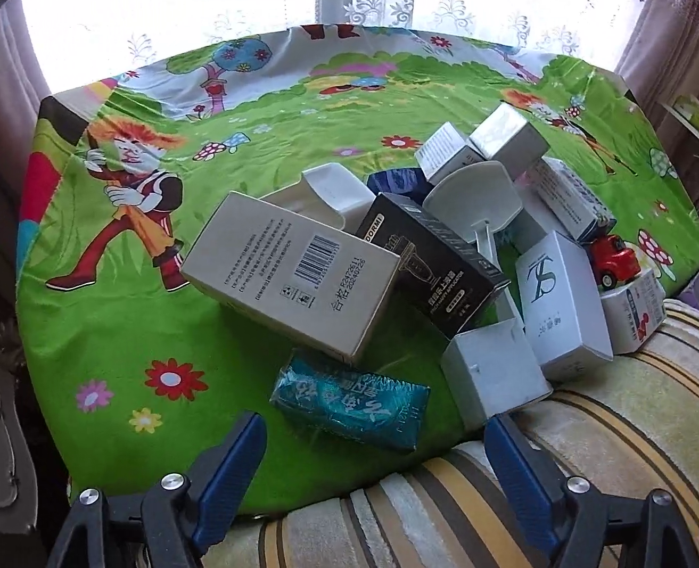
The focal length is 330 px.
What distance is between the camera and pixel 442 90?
421 millimetres

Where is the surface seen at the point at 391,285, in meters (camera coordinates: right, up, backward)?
(0.018, 0.000, -0.142)

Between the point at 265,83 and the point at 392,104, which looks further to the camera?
the point at 265,83

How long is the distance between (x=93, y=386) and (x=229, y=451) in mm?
116

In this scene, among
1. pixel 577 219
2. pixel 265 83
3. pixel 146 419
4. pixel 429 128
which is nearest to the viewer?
pixel 146 419

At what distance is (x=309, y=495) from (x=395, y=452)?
5.0cm

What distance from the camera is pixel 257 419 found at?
3.91 inches

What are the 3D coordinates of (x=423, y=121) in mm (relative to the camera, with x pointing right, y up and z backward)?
(83, 195, -348)

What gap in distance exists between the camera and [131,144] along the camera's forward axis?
0.900ft

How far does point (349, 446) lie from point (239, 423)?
0.248ft

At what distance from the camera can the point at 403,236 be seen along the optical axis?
171 millimetres

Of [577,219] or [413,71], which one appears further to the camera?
[413,71]

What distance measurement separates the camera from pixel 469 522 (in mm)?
96

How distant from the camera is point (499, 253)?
0.691 ft

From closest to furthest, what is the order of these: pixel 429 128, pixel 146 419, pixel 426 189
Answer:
1. pixel 146 419
2. pixel 426 189
3. pixel 429 128

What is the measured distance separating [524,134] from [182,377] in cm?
26.7

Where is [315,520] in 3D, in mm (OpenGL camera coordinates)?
(-18, -106, -120)

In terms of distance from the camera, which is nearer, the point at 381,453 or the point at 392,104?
the point at 381,453

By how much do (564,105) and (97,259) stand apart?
2.368 ft

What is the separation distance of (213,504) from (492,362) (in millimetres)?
131

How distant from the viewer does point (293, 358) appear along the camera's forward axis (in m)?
0.150

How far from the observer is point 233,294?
141 mm

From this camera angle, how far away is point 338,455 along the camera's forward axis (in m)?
0.148
